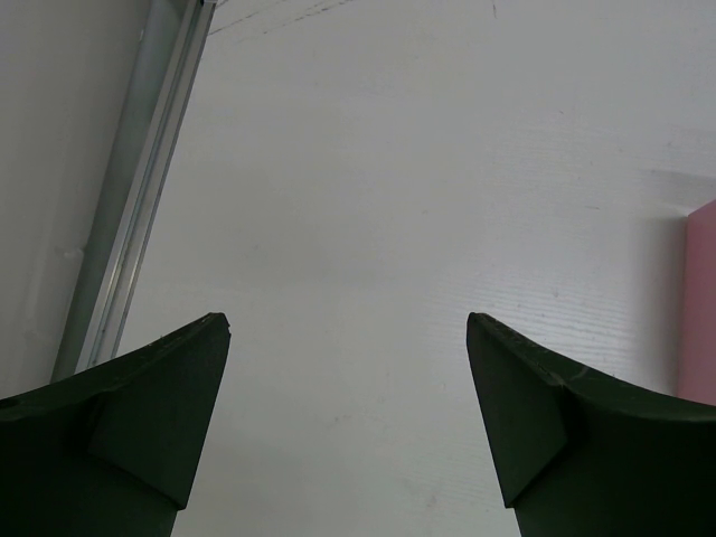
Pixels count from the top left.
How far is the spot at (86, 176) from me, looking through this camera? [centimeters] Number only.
45.4
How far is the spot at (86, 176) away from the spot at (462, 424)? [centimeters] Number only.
44.4
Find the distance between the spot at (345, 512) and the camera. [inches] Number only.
13.3
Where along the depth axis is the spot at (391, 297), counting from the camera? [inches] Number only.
14.9
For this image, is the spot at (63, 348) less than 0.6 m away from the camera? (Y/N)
Y.
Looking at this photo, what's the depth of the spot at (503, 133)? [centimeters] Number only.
41.3
